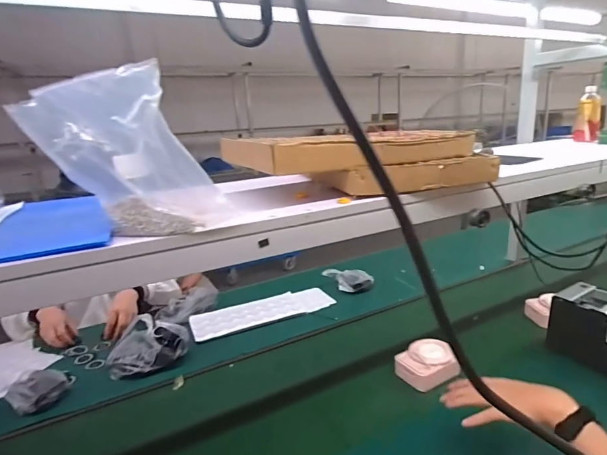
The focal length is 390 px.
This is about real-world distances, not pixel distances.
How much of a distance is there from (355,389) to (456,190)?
0.499 meters

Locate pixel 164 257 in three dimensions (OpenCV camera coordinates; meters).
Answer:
(-0.174, 0.038, 0.509)

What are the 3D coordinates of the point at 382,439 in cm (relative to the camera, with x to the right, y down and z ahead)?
(15.4, 41.1, 75.3)

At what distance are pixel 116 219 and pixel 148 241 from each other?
0.171 feet

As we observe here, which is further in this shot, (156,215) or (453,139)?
(453,139)

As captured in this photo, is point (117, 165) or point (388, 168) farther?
point (388, 168)

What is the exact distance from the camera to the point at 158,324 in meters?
1.061

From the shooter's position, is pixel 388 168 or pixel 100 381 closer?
pixel 388 168

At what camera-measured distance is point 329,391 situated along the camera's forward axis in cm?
88.1

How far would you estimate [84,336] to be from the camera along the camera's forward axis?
3.892 feet

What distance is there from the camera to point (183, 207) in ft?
1.737

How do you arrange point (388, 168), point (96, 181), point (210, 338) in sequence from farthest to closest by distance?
point (210, 338) > point (388, 168) > point (96, 181)

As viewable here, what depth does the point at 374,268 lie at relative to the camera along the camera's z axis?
1.401 metres

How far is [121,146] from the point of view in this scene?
478 millimetres

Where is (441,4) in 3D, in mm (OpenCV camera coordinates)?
(469, -753, 1306)

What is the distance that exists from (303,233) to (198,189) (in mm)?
170

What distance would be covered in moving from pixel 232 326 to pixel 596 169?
1029mm

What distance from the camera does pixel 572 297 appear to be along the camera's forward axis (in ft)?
2.963

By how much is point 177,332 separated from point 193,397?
168 millimetres

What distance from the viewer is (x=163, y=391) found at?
93.2cm

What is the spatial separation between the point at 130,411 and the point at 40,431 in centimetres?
16.8

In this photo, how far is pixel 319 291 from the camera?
133.7 centimetres

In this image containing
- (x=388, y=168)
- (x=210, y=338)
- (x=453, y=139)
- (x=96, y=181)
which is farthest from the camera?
(x=210, y=338)
